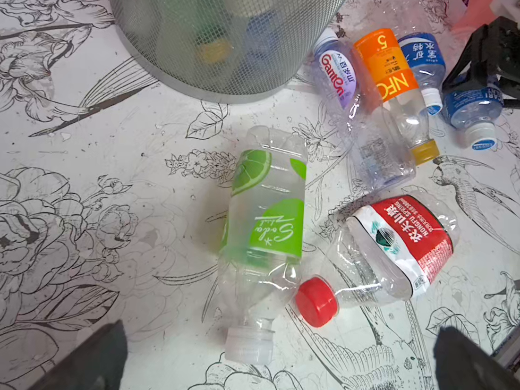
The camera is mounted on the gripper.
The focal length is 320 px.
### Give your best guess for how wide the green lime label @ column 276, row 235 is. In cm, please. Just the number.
3.6

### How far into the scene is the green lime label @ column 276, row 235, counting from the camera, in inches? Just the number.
9.0

